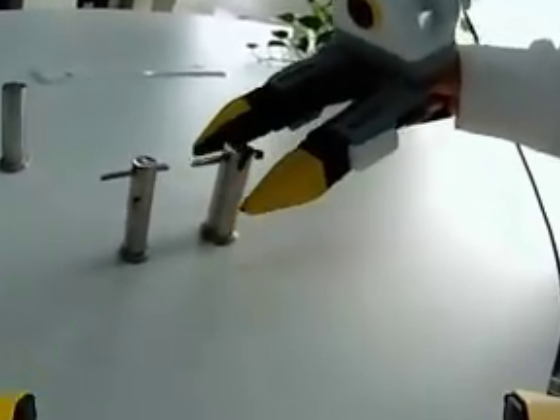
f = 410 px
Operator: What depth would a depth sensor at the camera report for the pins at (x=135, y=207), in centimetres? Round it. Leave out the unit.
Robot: 21
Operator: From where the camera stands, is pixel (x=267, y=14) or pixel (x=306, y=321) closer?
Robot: pixel (x=306, y=321)
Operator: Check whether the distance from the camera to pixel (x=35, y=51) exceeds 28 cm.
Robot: yes
